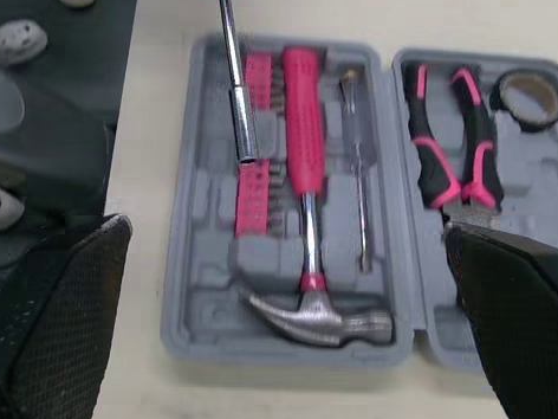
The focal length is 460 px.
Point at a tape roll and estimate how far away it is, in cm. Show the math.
Position in the image: (523, 92)
Opposite edges: (499, 78), (556, 120)
Span in the image = √((556 − 499)² + (120 − 78)²) = 71 px
Physical span ≈ 4.3 cm
Depth = focal length × physical span / span in the image = 460 × 4.3 / 71 = 27.9 cm
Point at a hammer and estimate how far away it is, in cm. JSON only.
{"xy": [316, 323], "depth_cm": 22.4}
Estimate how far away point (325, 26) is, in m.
0.328
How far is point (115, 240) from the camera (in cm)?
9.3
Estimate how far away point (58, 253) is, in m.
0.072
